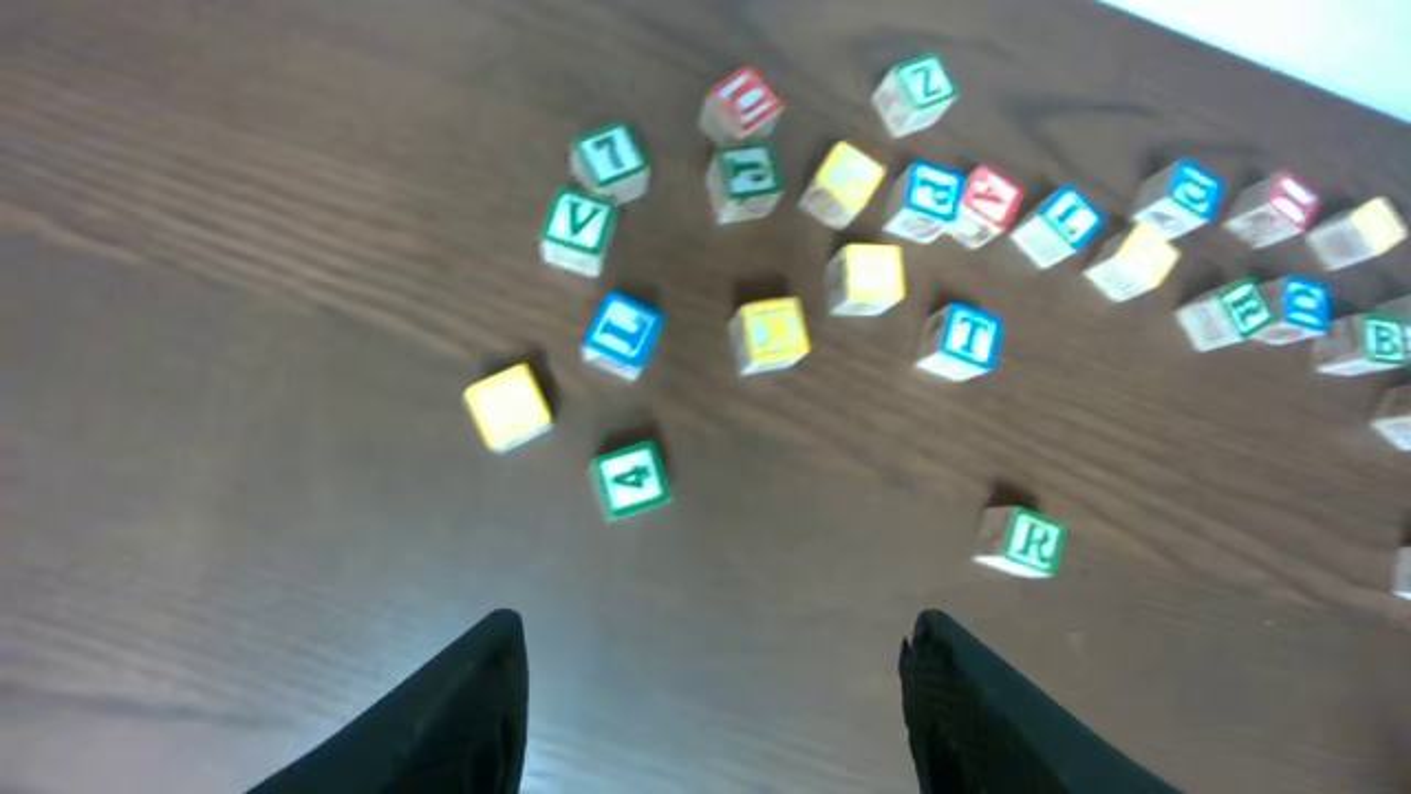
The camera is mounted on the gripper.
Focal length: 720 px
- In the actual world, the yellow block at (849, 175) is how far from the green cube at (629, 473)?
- 19.5 cm
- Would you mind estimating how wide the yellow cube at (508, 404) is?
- 3.3 cm
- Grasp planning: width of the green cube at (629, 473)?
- 3.3 cm
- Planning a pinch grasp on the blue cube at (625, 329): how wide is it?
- 3.2 cm
